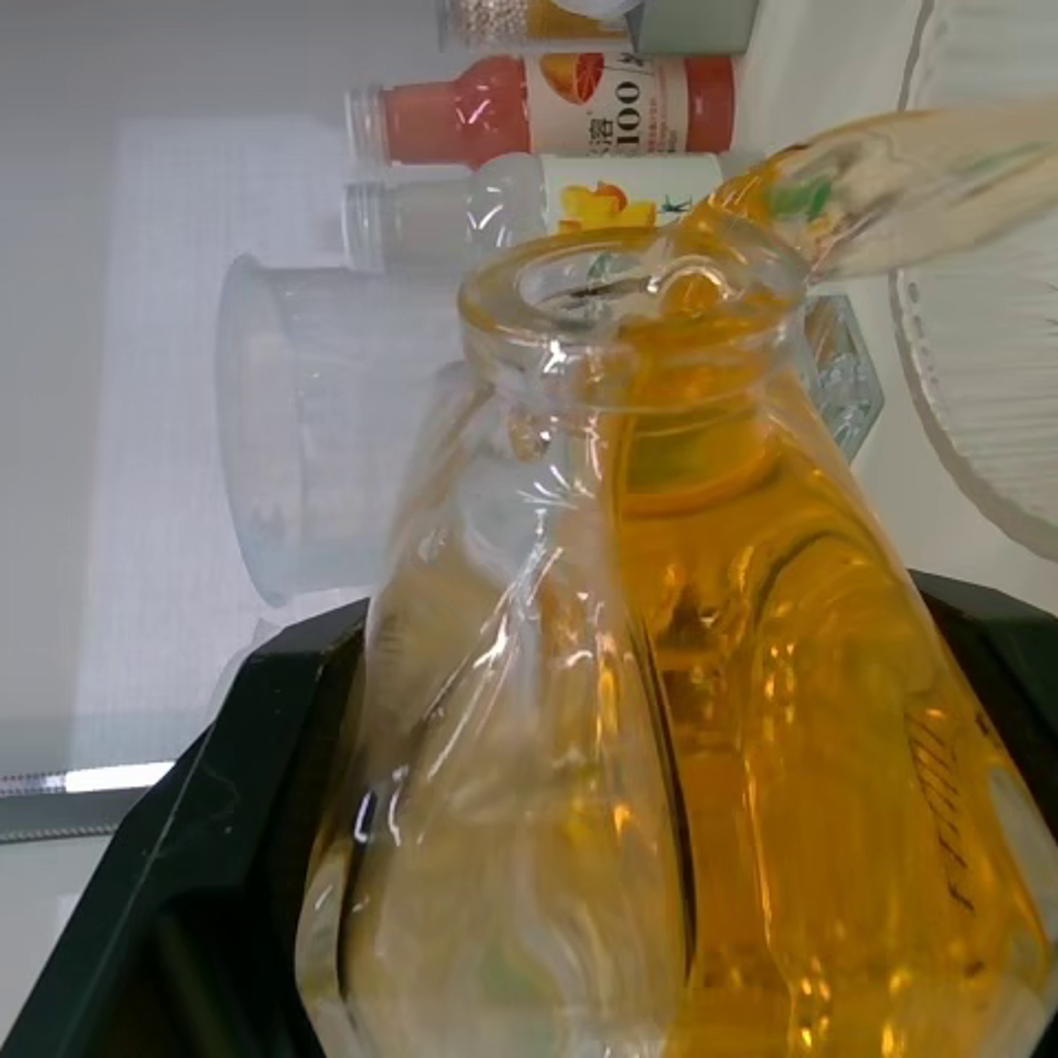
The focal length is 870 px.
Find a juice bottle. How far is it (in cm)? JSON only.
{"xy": [591, 100], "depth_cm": 43.5}
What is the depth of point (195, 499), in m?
0.592
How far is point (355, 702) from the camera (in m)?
0.073
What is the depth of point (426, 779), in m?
0.065
